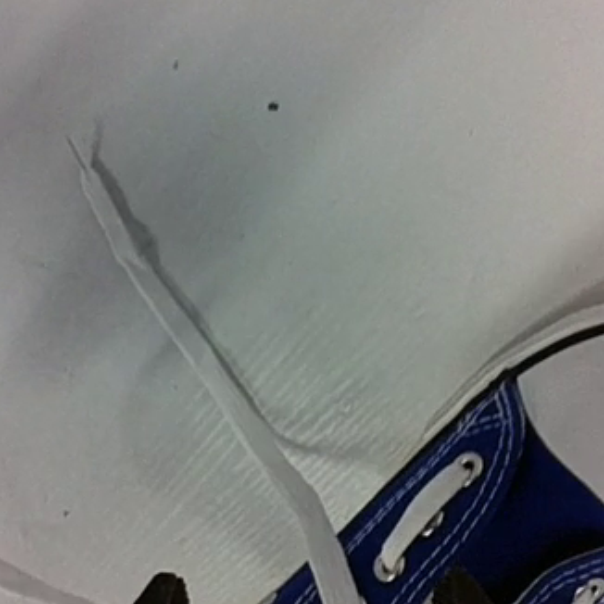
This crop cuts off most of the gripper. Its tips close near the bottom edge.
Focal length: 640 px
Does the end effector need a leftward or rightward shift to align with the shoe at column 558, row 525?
Confirmed: right.
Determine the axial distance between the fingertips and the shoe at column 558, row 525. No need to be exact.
About 4 centimeters along the axis.
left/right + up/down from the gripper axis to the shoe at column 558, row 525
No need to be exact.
It's 6 centimeters to the right and 4 centimeters down in the gripper's frame.
